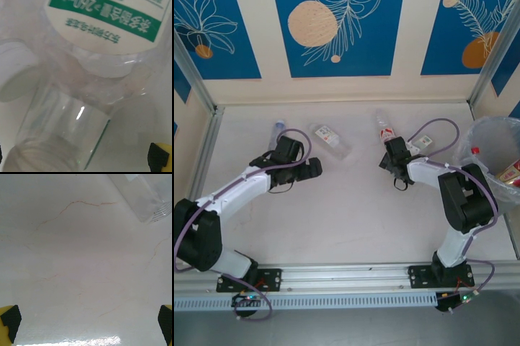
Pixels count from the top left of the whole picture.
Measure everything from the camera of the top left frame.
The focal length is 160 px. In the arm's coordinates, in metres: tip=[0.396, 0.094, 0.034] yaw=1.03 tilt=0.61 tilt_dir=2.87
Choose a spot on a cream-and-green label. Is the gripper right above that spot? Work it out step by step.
Cream-and-green label: pixel (106, 14)
Going straight down, the gripper lands at: (79, 144)
Gap right in the image ≈ 0.018 m
Gap up in the image ≈ 0.054 m
Image right, in the arm's axes = (cos(yaw), sin(yaw)) = (cos(1.03), sin(1.03)) = (0.515, 0.857)
Image up, in the arm's axes = (-sin(yaw), cos(yaw)) = (-0.857, 0.515)
Move = gap right · image right + gap up · image up = 0.018 · (0.515, 0.857) + 0.054 · (-0.857, 0.515) = (-0.037, 0.043) m
Goal = tip + move = (0.396, 0.094) + (-0.037, 0.043) = (0.359, 0.137) m
Length of the move = √((-0.037)² + 0.043²) = 0.057 m
Lined up (within 0.02 m)? 0.057 ≥ 0.02, so no
